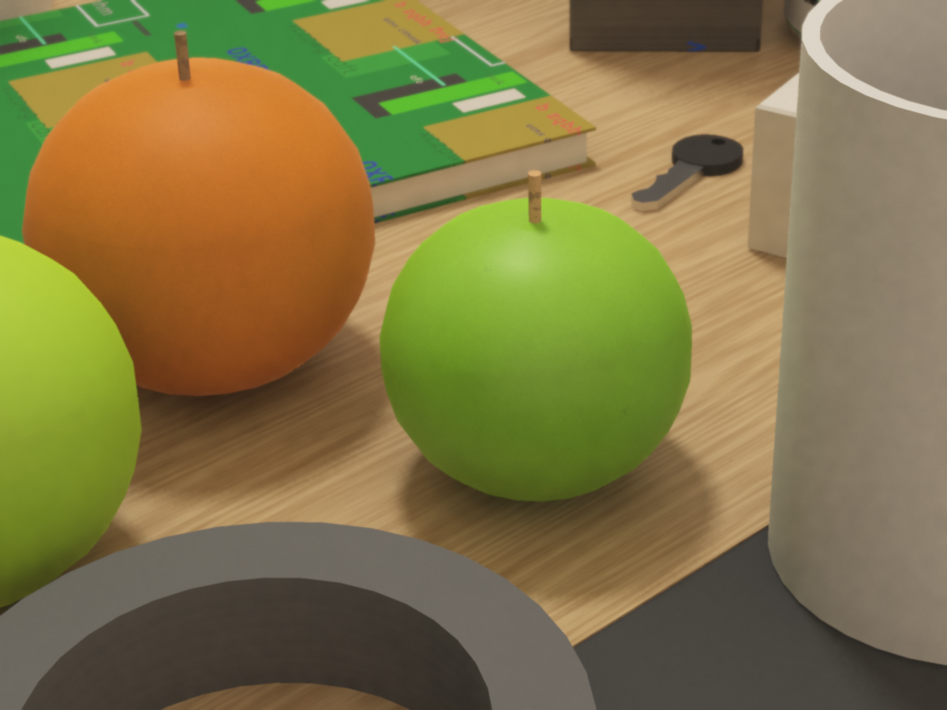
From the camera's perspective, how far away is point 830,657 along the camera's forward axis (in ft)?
1.18

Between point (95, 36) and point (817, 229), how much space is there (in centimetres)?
31.6

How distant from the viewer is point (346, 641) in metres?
0.35

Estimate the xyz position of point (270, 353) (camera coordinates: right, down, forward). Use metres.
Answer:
(-0.043, 0.000, 0.413)

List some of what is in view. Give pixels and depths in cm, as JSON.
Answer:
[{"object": "key", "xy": [690, 167], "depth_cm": 52.4}]

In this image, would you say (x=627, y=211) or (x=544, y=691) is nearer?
(x=544, y=691)

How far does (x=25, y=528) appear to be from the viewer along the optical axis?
34.5cm

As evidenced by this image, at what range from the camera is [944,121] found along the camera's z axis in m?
0.30

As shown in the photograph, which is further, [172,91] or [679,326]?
[172,91]

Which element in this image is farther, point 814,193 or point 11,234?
point 11,234

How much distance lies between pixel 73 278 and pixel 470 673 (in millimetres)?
109

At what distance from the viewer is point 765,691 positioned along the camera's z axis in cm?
35.2

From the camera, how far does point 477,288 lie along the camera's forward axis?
37.1 cm

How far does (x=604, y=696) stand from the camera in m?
0.35

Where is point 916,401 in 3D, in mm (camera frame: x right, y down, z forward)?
(74, 8, 331)

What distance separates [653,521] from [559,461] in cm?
3.1

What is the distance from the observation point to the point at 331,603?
13.57 inches

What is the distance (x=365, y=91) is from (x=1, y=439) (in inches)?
9.29
